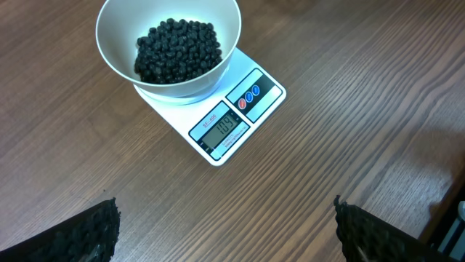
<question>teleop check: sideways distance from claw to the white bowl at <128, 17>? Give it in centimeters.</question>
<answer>13.8 centimeters left</answer>
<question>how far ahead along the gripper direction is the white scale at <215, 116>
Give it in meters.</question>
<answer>0.230 meters</answer>
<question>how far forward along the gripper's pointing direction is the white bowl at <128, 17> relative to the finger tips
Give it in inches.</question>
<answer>10.6 inches</answer>
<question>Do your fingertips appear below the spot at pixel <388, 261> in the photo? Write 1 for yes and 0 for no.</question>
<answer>0</answer>
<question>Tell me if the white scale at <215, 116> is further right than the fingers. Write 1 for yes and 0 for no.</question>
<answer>0</answer>
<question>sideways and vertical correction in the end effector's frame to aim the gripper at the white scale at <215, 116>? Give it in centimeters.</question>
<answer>2.5 centimeters left and 5.2 centimeters down</answer>
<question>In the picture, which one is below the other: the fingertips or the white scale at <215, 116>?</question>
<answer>the fingertips</answer>
